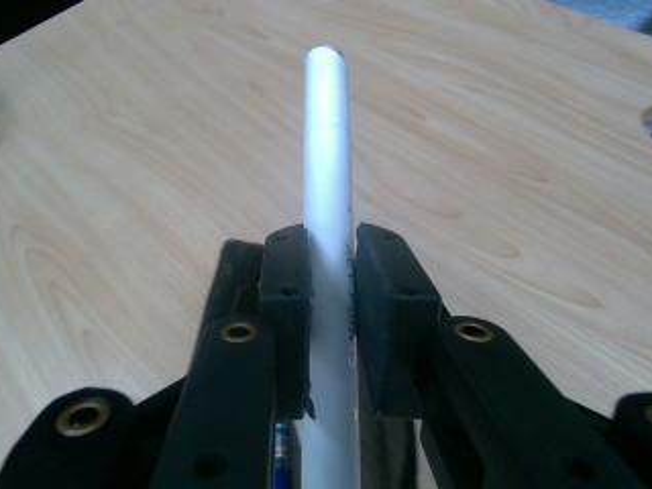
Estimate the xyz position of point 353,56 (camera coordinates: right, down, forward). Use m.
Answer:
(0.024, -0.167, 0.396)

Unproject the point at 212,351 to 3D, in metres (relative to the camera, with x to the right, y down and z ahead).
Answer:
(-0.017, 0.016, 0.065)

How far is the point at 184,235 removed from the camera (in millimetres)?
301

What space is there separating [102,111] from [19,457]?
394mm

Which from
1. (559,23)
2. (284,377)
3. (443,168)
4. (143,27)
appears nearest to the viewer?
(284,377)

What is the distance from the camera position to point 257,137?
1.141ft

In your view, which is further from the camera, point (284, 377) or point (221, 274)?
point (221, 274)

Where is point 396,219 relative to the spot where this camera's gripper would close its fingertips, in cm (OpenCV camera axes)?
(4.7, -2.3, 18.8)

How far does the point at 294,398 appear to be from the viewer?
7.9 centimetres

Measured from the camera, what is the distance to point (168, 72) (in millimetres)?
401

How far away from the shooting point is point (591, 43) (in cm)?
38.6

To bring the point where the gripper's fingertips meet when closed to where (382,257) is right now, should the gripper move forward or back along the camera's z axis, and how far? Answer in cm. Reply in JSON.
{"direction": "back", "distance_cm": 2.5}

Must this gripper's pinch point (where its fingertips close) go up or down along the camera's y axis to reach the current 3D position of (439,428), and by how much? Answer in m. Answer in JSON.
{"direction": "down", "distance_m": 0.022}

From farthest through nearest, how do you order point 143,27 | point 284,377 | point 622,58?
point 143,27 > point 622,58 > point 284,377

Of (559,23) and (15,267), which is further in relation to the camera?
(559,23)

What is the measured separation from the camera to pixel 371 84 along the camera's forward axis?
14.75 inches

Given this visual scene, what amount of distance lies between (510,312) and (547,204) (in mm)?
85

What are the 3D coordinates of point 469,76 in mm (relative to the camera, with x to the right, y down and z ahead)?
(116, -138, 373)

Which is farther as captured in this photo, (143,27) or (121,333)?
(143,27)

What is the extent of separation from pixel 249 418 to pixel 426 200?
0.885 feet

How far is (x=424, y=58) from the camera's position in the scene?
38.9cm

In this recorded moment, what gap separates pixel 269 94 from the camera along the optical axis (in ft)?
1.230

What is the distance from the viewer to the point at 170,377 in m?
0.248

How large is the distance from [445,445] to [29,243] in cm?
33.3

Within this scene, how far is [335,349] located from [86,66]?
44.6 cm

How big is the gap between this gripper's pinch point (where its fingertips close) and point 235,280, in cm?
10.0

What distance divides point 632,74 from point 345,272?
1.241 ft
